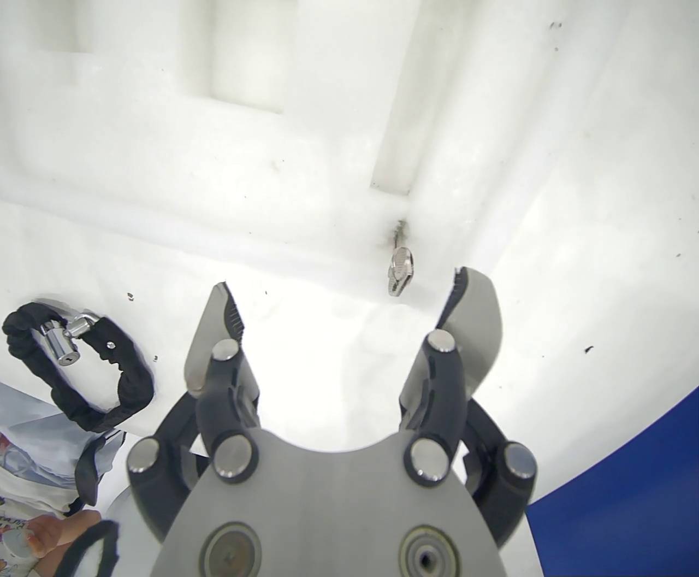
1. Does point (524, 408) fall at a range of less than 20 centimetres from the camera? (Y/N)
N
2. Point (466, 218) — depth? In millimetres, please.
about 128 millimetres
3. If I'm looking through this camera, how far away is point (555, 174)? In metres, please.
about 0.143 metres
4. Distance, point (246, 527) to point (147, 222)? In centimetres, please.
about 15.8 centimetres
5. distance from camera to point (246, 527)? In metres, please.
about 0.046 metres
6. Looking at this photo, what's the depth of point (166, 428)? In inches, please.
about 3.0 inches
